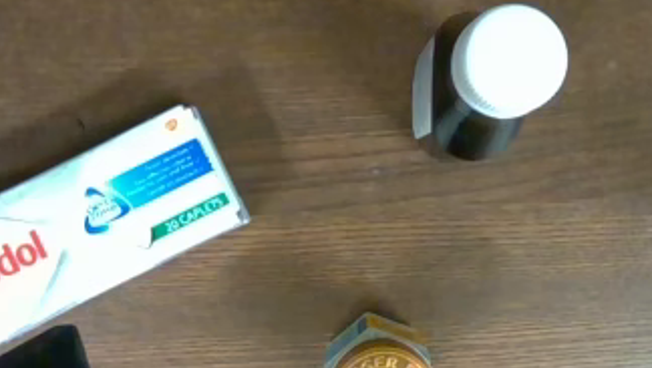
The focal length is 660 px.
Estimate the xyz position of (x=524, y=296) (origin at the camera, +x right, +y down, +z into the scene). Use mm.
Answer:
(87, 49, 282)

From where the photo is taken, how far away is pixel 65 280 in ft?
0.845

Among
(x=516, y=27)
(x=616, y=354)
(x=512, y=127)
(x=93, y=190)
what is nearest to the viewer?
(x=516, y=27)

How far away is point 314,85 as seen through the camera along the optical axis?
0.285 m

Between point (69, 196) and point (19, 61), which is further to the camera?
point (19, 61)

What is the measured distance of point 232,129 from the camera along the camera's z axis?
0.285m

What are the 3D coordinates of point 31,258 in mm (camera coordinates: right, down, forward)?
(-106, 26, 256)

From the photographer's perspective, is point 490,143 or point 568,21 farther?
point 568,21

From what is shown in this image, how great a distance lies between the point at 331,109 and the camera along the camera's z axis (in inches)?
11.19

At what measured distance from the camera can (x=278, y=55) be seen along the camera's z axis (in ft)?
0.935

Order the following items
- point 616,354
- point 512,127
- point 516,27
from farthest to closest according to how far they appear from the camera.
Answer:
point 616,354 > point 512,127 > point 516,27

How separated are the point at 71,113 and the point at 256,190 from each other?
0.273 feet

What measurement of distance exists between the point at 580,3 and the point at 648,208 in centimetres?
9.8

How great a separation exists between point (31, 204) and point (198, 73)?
3.21 inches

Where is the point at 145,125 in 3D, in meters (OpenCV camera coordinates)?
(-0.067, -0.023, 0.257)

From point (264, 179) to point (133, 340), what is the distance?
8.4cm

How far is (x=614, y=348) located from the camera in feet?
0.921

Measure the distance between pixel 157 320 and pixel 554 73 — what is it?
7.61 inches

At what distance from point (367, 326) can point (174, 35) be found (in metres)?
0.147

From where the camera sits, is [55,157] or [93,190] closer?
[93,190]

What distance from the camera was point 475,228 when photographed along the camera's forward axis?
0.282m

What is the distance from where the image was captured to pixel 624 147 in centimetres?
28.0

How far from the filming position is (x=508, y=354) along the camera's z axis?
28.2 centimetres
